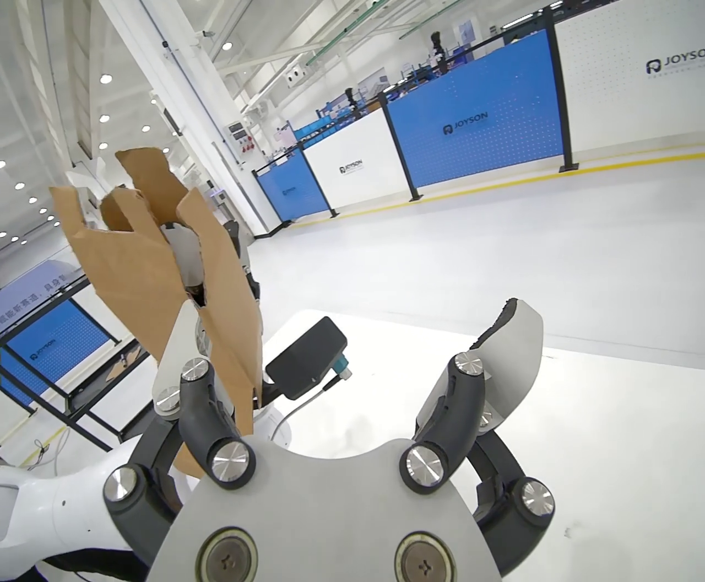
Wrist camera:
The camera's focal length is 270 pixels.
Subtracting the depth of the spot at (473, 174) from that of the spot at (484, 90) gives -2 feet.
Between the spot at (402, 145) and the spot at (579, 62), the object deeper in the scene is the spot at (402, 145).
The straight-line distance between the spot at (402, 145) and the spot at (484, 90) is 3 feet.
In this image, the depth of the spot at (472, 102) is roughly 7 feet.
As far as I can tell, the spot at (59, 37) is 11 feet from the camera.
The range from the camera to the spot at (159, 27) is 10 feet.
